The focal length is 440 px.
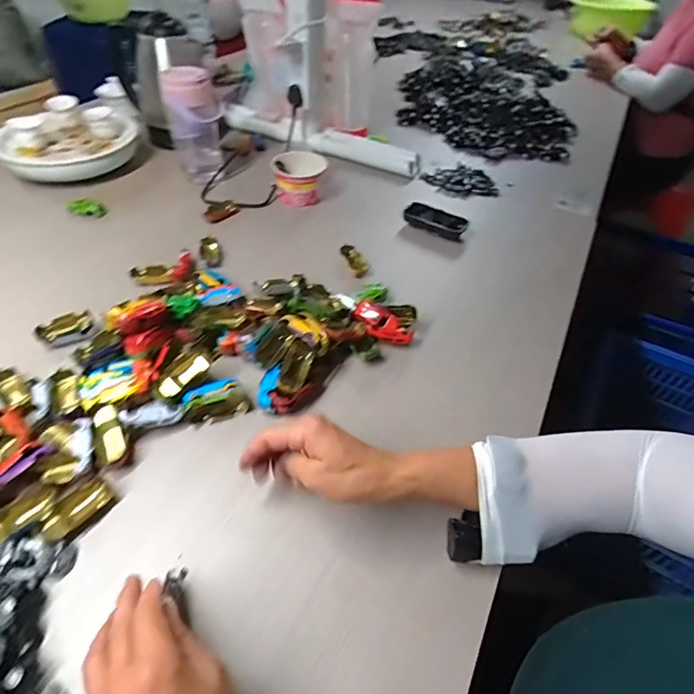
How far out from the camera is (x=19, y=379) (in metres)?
0.51

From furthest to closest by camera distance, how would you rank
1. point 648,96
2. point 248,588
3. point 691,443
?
point 648,96, point 248,588, point 691,443

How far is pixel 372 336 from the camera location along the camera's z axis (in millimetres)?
567

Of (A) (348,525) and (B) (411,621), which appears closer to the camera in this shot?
(B) (411,621)

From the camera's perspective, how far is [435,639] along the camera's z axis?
1.206 ft

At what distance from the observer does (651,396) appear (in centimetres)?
104.3

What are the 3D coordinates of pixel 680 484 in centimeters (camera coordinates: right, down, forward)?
(24.4, 10.1, 32.3)

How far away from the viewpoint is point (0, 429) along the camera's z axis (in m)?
0.45

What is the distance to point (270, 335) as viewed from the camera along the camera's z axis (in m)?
0.53

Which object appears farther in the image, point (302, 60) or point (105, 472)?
point (302, 60)

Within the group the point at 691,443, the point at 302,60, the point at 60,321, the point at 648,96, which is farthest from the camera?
the point at 648,96

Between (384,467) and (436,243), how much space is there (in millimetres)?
493

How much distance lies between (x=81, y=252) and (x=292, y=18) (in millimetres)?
535

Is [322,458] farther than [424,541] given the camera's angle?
No

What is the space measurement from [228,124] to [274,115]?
11.3 centimetres

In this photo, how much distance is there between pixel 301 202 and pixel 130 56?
49.9cm

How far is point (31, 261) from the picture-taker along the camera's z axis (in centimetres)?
68.1

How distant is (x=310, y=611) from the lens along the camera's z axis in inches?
15.20

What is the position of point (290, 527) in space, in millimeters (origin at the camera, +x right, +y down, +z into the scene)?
(-53, 170, 415)

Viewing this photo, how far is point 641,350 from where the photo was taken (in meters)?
0.98

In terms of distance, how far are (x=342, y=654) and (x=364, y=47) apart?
0.99 meters

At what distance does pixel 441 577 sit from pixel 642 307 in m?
1.28

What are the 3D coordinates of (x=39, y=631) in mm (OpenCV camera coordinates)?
(-241, 223, 345)
